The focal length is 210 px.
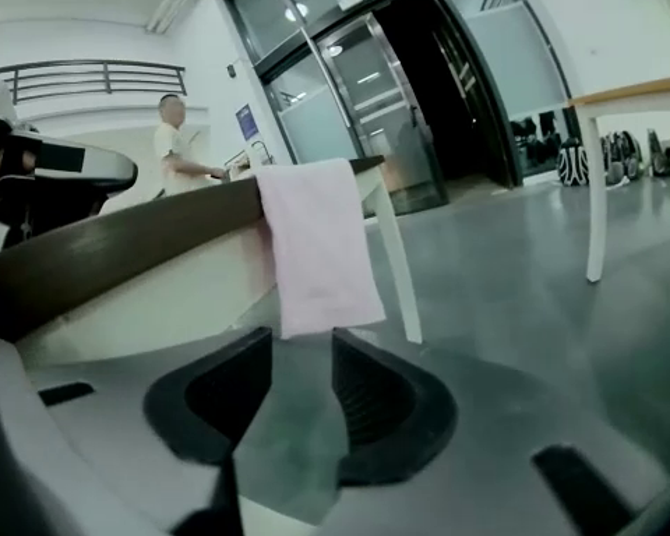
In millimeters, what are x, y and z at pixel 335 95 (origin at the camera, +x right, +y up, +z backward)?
(81, 1994, -1973)

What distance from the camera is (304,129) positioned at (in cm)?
241.6

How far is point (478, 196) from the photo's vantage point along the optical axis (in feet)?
7.011

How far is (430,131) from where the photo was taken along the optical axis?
2041mm

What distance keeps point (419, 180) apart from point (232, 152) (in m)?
2.647

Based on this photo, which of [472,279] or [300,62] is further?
[300,62]

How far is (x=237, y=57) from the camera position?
1.766 m

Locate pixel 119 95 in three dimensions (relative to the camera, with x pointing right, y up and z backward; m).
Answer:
(-2.517, 1.958, -1.143)

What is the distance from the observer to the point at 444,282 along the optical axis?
119.3 centimetres

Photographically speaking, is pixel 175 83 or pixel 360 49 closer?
pixel 360 49

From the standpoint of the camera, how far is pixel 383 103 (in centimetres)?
193.7

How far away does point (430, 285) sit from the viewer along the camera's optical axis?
4.042 feet

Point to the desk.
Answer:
(99,247)

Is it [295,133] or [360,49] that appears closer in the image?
[360,49]

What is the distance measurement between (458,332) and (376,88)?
2.469m

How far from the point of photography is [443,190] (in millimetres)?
2239

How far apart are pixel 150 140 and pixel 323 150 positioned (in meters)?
3.056

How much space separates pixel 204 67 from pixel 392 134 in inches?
121.50

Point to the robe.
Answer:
(317,240)
